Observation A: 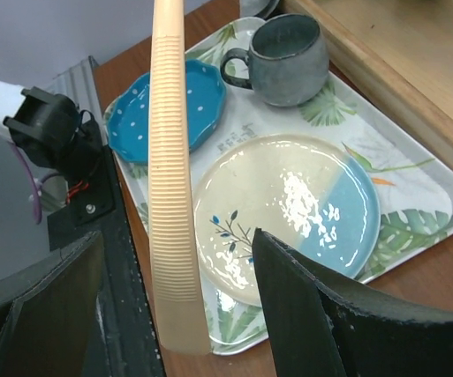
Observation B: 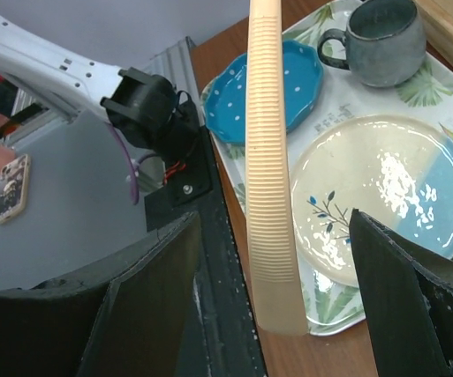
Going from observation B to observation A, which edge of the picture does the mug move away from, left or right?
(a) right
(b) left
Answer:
(a) right
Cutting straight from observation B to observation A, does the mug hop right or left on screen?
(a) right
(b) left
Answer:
(b) left
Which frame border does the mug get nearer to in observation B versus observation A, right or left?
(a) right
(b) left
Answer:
(a) right
